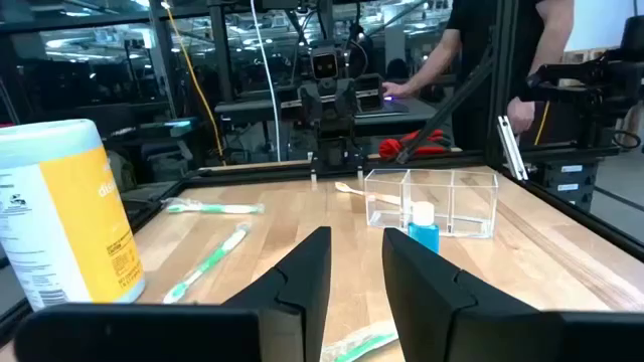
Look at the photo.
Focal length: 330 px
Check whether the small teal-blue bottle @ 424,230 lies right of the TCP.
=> yep
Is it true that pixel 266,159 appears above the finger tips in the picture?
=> yep
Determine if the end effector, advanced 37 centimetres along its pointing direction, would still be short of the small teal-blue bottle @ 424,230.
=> nope
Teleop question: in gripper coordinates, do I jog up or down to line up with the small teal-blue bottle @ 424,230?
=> down
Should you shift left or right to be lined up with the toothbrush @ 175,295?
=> left
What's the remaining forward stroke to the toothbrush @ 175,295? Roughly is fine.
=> 22 centimetres
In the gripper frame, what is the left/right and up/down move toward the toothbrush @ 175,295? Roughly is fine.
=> left 19 centimetres and down 20 centimetres
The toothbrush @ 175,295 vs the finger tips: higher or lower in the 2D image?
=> lower
